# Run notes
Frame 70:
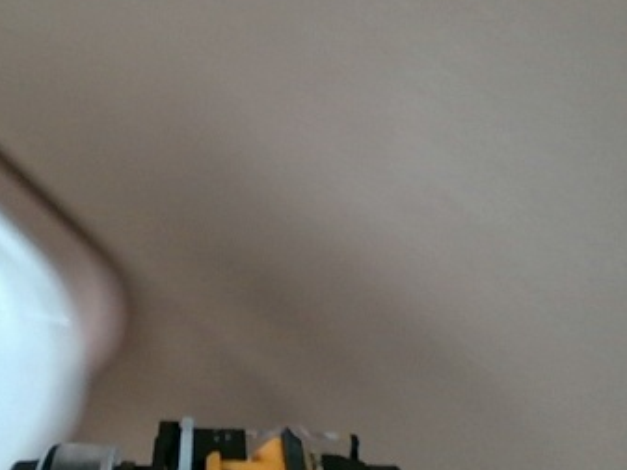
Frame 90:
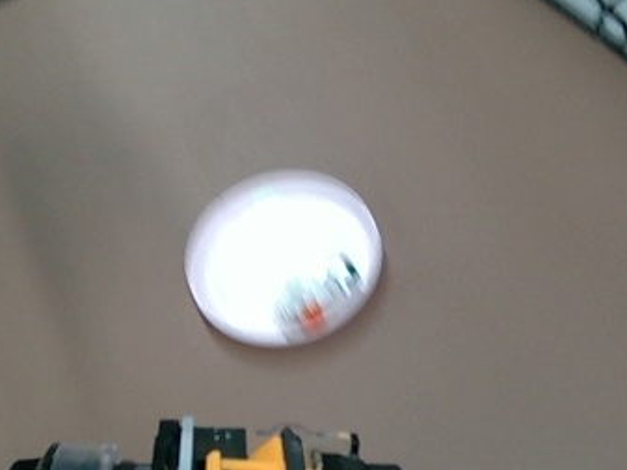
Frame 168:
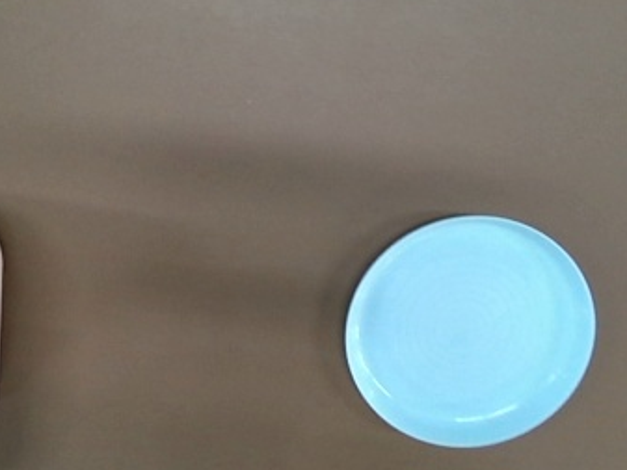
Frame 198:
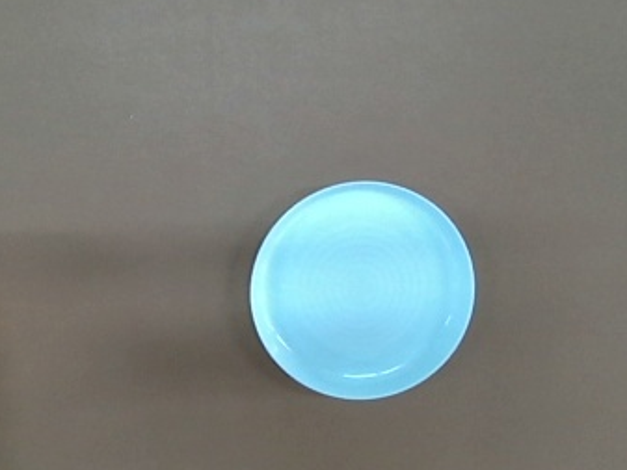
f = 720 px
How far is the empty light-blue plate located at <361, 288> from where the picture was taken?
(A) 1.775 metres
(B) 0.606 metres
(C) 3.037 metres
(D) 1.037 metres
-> B
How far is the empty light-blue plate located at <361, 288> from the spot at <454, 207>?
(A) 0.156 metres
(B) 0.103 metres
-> B
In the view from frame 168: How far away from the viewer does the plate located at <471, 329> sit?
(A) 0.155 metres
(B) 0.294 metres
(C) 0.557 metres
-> C
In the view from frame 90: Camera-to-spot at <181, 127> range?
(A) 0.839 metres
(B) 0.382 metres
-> A
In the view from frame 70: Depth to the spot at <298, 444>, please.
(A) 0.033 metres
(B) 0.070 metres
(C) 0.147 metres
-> C
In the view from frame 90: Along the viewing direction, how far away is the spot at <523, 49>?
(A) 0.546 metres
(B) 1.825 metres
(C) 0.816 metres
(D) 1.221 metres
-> C
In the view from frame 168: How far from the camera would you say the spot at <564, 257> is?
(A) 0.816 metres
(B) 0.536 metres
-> B
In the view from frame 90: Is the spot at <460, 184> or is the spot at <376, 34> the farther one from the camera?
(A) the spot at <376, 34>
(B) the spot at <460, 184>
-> A
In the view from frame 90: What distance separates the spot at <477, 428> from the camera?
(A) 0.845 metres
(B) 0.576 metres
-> B
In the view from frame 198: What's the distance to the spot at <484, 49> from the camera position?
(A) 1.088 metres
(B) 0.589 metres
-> B
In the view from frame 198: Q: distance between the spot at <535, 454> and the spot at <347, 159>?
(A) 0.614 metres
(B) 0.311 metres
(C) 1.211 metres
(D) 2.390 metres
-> B
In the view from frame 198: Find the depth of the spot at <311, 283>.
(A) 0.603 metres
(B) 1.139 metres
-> A
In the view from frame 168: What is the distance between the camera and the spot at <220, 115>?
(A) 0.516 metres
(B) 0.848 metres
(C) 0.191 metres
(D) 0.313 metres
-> A
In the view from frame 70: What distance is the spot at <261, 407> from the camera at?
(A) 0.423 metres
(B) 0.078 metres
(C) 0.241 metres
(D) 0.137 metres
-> A
